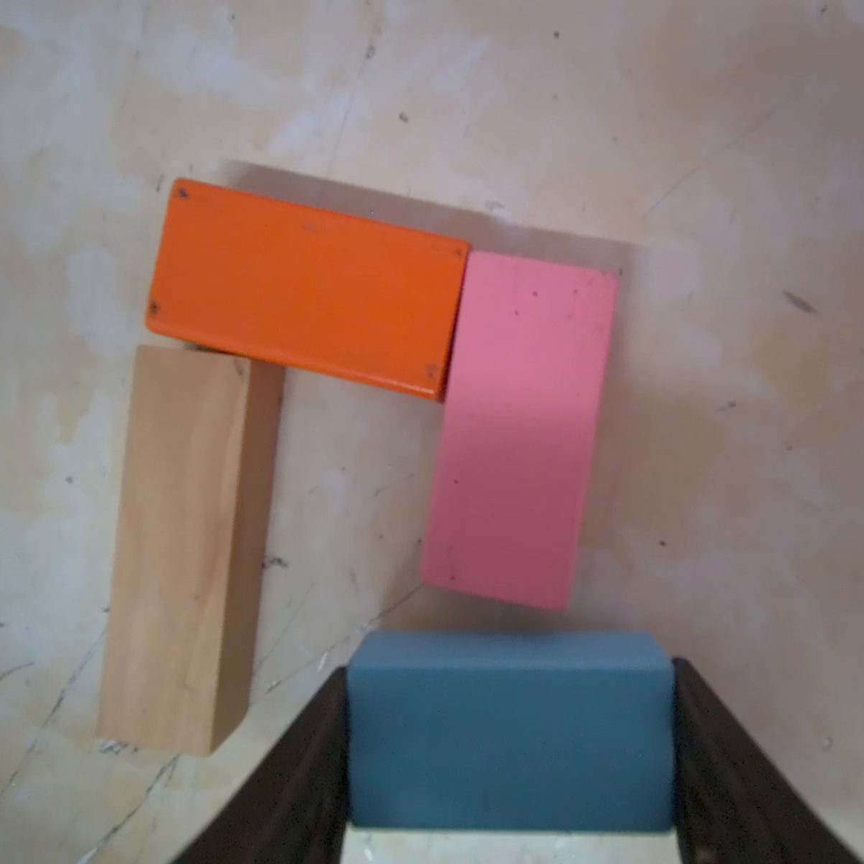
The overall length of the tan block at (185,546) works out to 3.0 inches.
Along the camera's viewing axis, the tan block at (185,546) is 3.8 inches out.
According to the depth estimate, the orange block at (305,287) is 3.7 inches from the camera.
